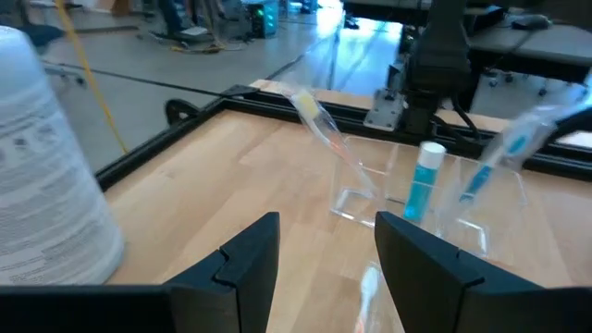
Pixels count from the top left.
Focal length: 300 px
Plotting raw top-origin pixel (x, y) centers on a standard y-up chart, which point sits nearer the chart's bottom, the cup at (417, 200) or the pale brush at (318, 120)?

the pale brush

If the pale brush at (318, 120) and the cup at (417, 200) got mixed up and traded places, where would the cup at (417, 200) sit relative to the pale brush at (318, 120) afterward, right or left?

left

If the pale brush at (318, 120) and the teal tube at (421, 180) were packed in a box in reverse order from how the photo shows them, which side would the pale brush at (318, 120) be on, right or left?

right

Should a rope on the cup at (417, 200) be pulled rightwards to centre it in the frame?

no

